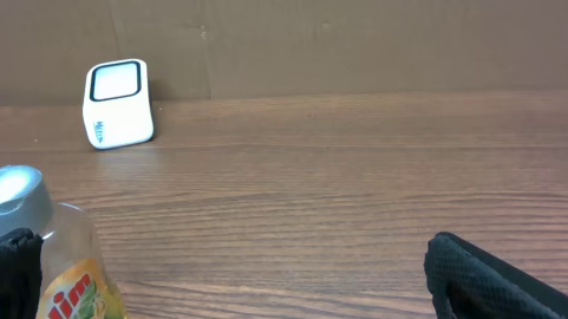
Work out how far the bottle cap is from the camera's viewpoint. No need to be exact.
~0.18 m

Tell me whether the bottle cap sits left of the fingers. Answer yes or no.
yes

